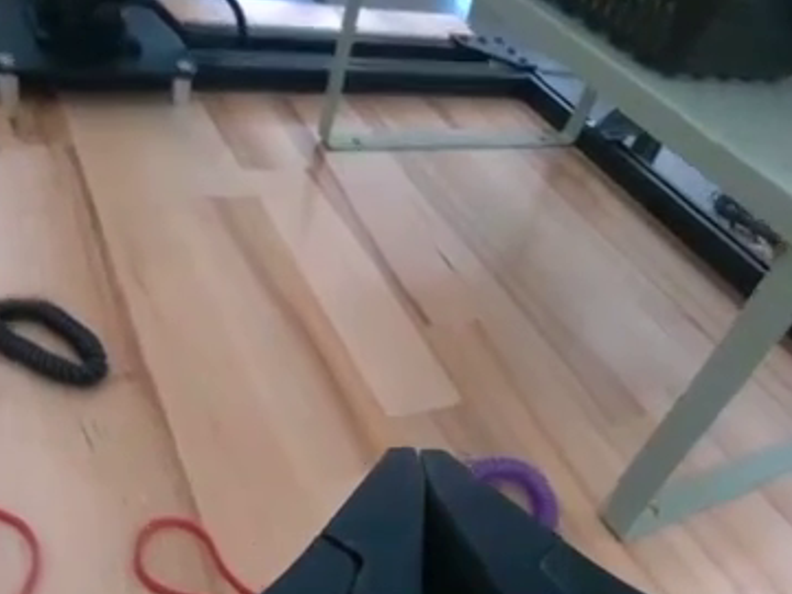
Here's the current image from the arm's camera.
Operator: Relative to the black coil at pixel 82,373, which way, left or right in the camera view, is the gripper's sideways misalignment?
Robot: right
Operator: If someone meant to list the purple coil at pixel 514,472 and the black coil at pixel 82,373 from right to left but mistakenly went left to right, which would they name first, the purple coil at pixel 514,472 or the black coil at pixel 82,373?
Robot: the black coil
